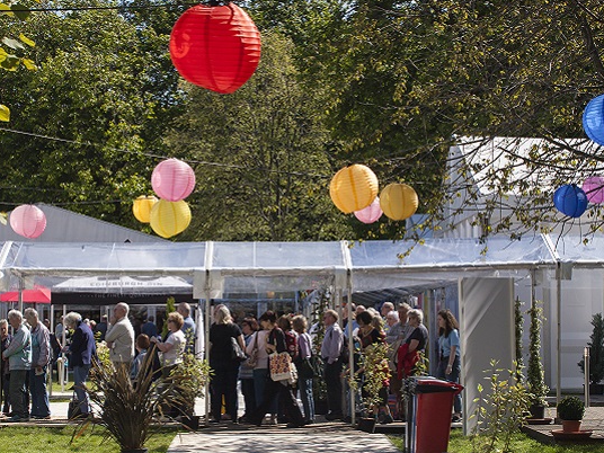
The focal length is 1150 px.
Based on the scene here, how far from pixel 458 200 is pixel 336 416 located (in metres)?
9.56

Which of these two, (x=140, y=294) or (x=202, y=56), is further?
(x=140, y=294)

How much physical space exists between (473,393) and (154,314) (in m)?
19.8

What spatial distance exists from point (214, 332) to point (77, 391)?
2.35 m

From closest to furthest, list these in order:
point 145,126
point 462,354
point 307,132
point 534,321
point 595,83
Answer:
1. point 595,83
2. point 462,354
3. point 534,321
4. point 307,132
5. point 145,126

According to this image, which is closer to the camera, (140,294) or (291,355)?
(291,355)

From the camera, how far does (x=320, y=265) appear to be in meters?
17.0

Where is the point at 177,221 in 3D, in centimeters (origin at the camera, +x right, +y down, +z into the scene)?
(-176, -7, 1625)

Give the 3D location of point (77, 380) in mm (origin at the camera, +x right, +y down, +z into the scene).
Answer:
(-3372, 2308, 17195)

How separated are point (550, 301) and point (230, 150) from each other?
1156 centimetres

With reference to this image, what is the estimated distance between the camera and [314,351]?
1800cm

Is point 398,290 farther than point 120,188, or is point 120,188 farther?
point 120,188

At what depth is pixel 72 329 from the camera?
66.8 ft

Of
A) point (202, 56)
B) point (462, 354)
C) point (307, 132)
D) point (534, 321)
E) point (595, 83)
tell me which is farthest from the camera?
point (307, 132)

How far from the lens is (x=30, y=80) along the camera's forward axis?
1434 inches

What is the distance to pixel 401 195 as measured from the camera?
46.9ft

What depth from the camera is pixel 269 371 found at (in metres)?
16.5

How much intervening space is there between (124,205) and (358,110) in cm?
1293

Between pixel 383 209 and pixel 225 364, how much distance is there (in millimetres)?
3668

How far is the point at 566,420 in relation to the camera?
13501 millimetres

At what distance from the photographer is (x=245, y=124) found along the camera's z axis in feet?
100

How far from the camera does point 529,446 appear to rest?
44.6 feet

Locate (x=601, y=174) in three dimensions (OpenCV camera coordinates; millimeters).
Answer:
(3232, -566, 12561)
